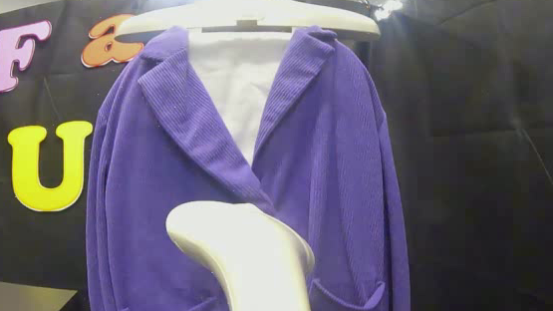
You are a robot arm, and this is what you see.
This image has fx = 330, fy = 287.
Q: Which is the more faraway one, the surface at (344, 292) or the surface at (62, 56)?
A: The surface at (62, 56)
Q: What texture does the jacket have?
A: The jacket has a ribbed, corduroy-like texture.
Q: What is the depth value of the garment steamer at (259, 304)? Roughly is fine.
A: 11 centimetres
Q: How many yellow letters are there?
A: One
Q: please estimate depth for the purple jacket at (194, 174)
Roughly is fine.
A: 35 centimetres
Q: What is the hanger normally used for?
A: Hanging up clothes
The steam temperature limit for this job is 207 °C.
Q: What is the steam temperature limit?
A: The steam temperature limit is 207 °C.
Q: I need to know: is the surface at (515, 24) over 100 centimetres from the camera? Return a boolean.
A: False
